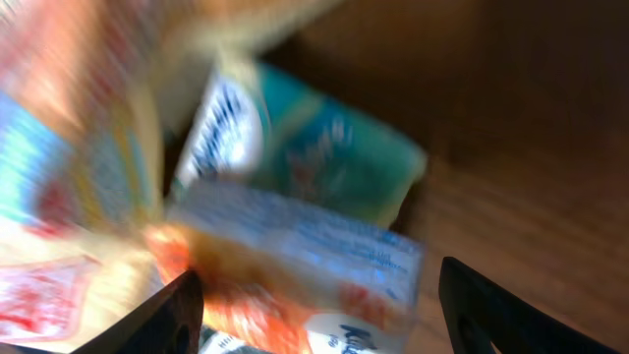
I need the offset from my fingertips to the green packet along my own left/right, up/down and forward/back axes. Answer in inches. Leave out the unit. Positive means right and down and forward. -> [-0.4, -1.6, 0.9]
